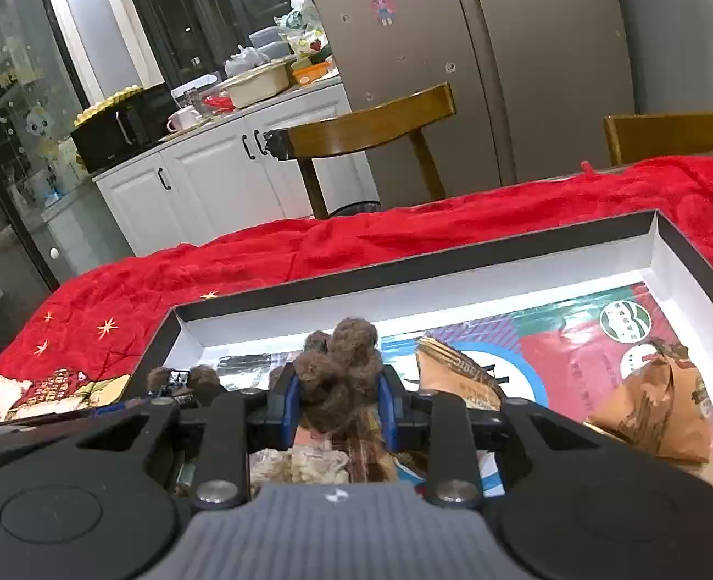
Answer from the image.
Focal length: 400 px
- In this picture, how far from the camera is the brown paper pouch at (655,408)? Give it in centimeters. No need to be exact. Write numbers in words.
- Eleven centimetres.
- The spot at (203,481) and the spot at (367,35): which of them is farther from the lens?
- The spot at (367,35).
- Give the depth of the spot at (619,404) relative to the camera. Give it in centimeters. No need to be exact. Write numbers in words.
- Thirteen centimetres.
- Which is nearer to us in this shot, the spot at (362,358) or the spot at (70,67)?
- The spot at (362,358).
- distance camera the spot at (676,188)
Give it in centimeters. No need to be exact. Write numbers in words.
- Twenty-five centimetres.
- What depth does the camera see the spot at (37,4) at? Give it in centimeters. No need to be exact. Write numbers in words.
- One hundred thirty-one centimetres.
